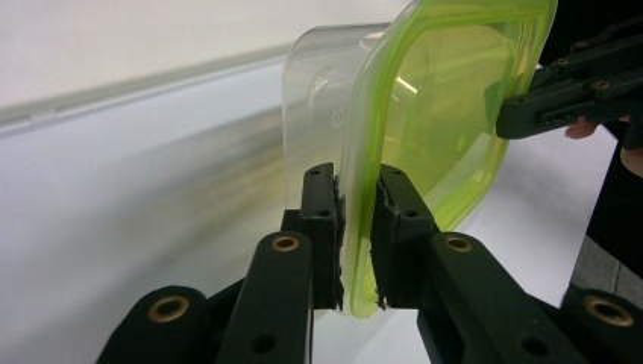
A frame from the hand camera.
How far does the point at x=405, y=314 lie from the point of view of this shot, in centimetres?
17.4
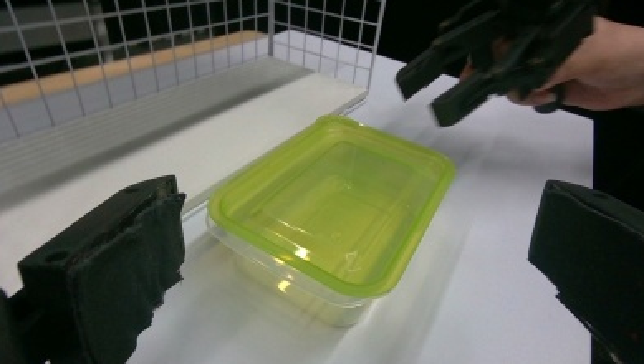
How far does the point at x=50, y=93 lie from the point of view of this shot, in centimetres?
34.5
